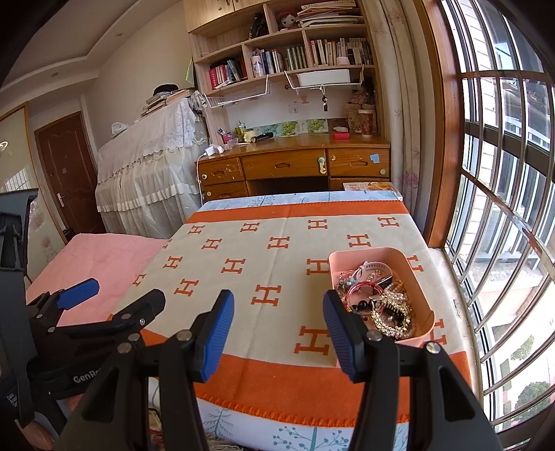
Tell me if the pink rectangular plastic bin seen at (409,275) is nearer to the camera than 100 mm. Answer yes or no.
No

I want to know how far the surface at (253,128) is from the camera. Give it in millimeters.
1538 mm

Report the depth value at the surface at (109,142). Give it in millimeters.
1539 mm

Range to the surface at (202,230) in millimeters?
584 mm

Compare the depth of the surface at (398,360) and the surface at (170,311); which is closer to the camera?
The surface at (398,360)

